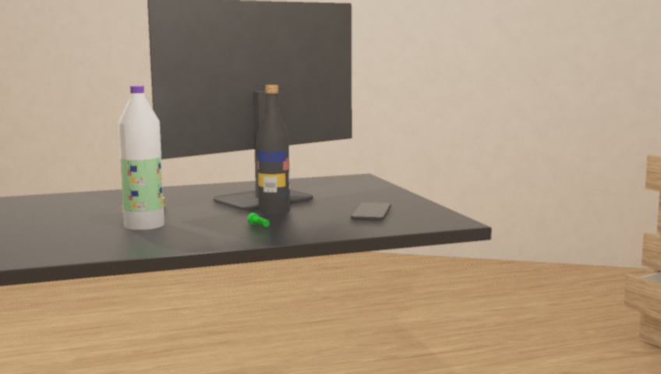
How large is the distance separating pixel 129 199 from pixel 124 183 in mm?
36

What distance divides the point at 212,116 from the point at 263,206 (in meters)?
0.252

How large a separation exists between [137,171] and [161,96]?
0.209m

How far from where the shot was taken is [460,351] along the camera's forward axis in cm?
296.5

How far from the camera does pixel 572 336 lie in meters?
3.109

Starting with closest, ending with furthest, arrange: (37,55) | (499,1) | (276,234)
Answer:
(276,234), (499,1), (37,55)

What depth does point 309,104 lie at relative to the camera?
2111 millimetres

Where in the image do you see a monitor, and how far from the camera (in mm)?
(234, 69), 1954 mm

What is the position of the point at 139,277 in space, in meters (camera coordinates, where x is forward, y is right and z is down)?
(3.919, -0.936, 0.444)

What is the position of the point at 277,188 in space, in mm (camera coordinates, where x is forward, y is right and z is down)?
(1888, -124, 5)

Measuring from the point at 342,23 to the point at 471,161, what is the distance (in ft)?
6.969

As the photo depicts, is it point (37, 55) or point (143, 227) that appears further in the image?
point (37, 55)

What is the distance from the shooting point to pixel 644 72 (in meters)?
3.840

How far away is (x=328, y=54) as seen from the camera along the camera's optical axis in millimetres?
2128

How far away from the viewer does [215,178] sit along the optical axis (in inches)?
177.55

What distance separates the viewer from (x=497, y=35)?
13.062 ft

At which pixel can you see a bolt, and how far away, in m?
(257,220), 1.765 m

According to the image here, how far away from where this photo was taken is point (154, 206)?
176.2cm

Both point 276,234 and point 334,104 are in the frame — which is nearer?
point 276,234
